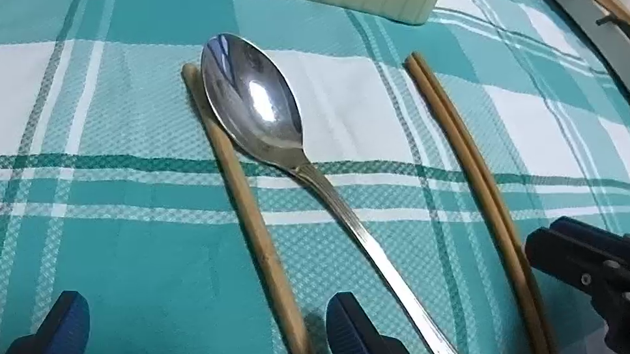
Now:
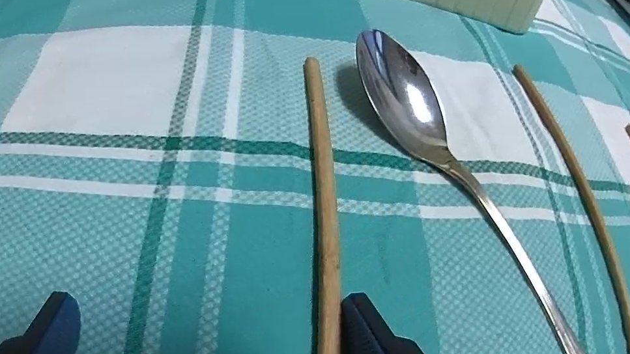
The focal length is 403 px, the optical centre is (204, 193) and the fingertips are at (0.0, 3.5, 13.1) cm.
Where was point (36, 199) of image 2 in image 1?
out of view
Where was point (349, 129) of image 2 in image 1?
[193, 137]
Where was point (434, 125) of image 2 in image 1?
[288, 127]
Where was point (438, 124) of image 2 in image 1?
[293, 126]
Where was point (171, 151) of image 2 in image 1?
[17, 170]
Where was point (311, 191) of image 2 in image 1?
[141, 203]
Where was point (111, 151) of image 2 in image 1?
out of view
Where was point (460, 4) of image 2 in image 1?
out of view
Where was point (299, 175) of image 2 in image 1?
[132, 187]
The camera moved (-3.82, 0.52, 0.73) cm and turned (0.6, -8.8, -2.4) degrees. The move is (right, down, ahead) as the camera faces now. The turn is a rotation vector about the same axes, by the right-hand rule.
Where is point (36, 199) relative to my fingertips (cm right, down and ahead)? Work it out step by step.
Same point in image 1: out of view, so can't triangulate
Depth by eye ≈ 14.1 cm
Right of the camera ≈ -6.3 cm
Down from the camera ≈ 0.2 cm
Offset = (right, down, depth) - fingertips = (-6.3, 0.2, 14.1) - (0.0, 3.5, 13.1) = (-6.3, -3.3, 1.0) cm
Between the fingers? no
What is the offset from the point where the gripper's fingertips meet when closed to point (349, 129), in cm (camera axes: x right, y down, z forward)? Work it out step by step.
Same point in image 1: (193, 137)
Lens distortion: too large to triangulate
Depth by eye ≈ 15.7 cm
Right of the camera ≈ 6.0 cm
Down from the camera ≈ -2.6 cm
Offset = (right, down, depth) - fingertips = (6.0, -2.6, 15.7) - (0.0, 3.5, 13.1) = (6.0, -6.1, 2.6) cm
Between the fingers? no
